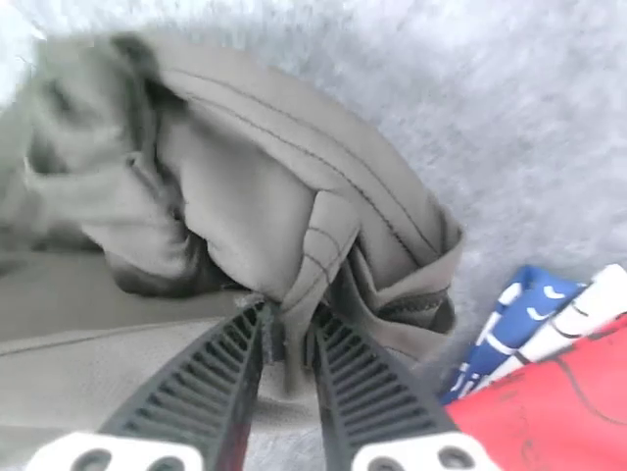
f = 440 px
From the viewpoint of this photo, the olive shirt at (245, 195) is 15 centimeters away.
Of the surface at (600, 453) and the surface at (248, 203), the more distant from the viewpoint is the surface at (600, 453).
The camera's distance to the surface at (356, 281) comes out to 15 centimeters.
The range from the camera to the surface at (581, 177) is 25 centimeters.
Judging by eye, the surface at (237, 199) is 15 centimeters from the camera.
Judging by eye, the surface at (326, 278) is 14 centimeters from the camera.
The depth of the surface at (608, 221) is 25 centimeters.
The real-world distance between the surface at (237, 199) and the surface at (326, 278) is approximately 4 centimeters.
